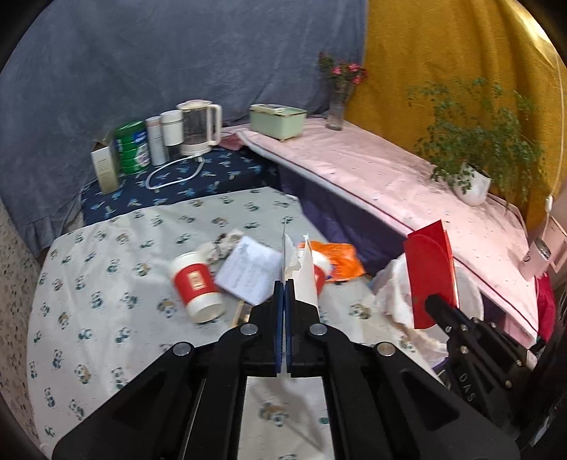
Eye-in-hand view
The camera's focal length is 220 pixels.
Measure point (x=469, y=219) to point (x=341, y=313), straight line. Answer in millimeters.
580 mm
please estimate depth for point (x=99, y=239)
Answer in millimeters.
364 mm
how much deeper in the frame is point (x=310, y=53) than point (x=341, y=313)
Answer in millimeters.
529 mm
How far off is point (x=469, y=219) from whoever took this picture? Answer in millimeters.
524 mm
